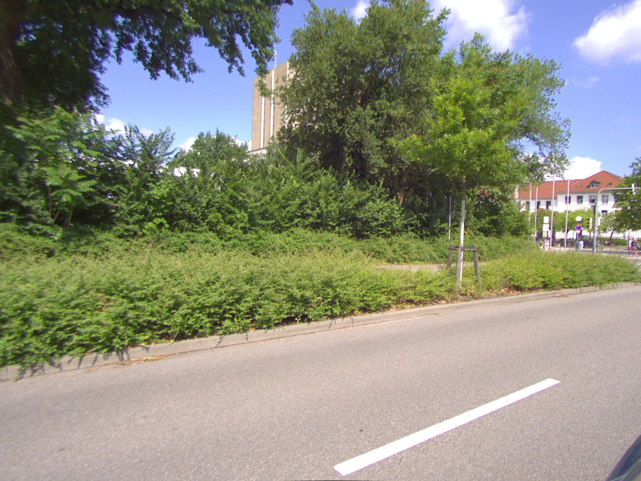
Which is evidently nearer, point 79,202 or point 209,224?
point 79,202

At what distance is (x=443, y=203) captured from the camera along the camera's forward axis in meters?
19.7

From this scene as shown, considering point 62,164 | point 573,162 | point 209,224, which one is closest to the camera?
point 62,164

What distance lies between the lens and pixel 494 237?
2086cm

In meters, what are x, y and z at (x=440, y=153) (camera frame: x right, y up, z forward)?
(2.68, 1.85, 8.69)

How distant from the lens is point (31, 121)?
30.4 feet

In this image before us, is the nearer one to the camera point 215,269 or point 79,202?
point 215,269

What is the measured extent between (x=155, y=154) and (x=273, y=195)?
4.09 m

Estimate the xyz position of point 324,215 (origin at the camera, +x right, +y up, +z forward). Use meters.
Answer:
(0.18, 0.91, 15.05)

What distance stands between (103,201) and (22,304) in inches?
270

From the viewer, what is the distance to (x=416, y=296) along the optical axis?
7.79m

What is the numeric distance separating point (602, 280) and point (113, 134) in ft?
51.1

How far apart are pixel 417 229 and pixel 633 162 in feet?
128

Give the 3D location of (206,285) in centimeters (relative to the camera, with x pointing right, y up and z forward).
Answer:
(-158, -59, 560)

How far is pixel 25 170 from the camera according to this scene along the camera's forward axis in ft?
33.3

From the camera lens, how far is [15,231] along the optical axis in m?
9.58

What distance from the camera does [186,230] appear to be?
11835 mm

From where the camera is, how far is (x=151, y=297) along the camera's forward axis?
494cm

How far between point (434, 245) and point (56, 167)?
14.7 metres

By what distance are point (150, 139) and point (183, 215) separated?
2.24 metres

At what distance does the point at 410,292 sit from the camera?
7986 millimetres

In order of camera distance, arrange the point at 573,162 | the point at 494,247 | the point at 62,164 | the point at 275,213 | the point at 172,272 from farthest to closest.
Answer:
the point at 573,162 → the point at 494,247 → the point at 275,213 → the point at 62,164 → the point at 172,272

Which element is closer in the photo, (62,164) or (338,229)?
(62,164)
